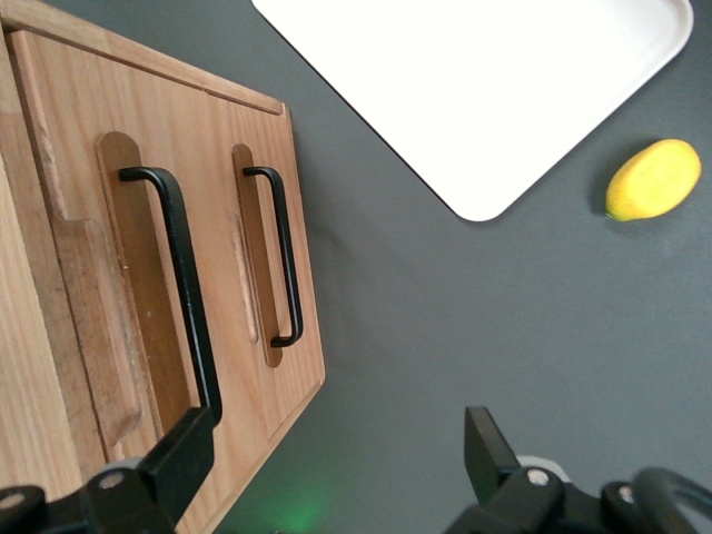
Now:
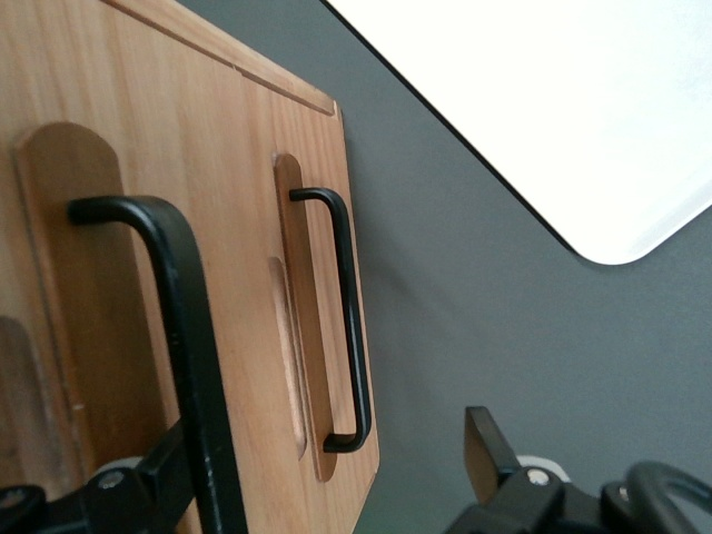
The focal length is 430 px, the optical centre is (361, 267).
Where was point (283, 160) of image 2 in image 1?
[238, 148]
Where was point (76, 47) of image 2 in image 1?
[117, 92]
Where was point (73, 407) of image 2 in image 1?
[123, 268]
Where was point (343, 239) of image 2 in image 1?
[280, 201]
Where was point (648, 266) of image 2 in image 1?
[505, 223]
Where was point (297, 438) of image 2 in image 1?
[251, 335]
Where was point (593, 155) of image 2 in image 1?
[465, 143]
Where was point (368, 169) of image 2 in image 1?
[310, 154]
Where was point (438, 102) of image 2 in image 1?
[358, 105]
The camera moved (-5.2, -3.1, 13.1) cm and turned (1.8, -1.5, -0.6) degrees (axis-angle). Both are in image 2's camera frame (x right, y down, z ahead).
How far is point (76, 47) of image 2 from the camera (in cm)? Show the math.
Match in image 1: (117, 92)
Lens distortion: small
With the camera's turn undone = (117, 92) rotated by (-1.8, 1.5, 0.6) degrees = (136, 107)
Parallax in x = 136 - 76 = 60 px
Pixels from centre = 136 - 361 = -225 px
Depth = (focal length * move right - pixels from centre * move ahead) / parallax = (430 * (-5.2) - (-225) * 13.1) / 60 = (-2236 - (-2947.5)) / 60 = 711.5 / 60 = 11.9 cm
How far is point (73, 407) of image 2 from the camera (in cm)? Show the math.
Match in image 1: (123, 268)
Lens distortion: small
With the camera's turn undone = (123, 268) rotated by (-1.8, 1.5, 0.6) degrees = (137, 279)
Parallax in y = 279 - 407 = -128 px
Pixels from centre = 279 - 267 = 12 px
Depth = (focal length * move down - pixels from centre * move ahead) / parallax = (430 * (-3.1) - 12 * 13.1) / (-128) = (-1333 - 157.2) / (-128) = -1490.2 / (-128) = 11.6 cm
